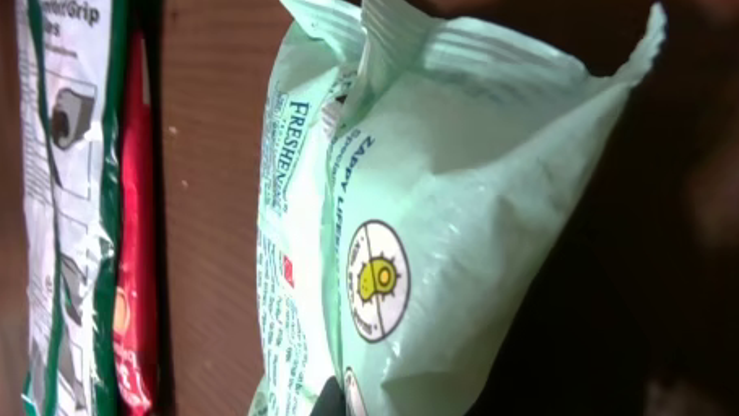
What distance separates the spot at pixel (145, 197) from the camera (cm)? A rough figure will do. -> The camera is 18 centimetres from the spot at pixel (145, 197).
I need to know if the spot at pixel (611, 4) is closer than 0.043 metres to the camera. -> no
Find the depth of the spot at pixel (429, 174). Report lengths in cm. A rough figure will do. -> About 7 centimetres.
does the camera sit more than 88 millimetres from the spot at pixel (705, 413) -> no
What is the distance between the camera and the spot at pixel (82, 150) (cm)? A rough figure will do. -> It's about 18 centimetres away.
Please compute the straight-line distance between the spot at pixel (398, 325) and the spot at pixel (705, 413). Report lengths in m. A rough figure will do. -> 0.04 metres
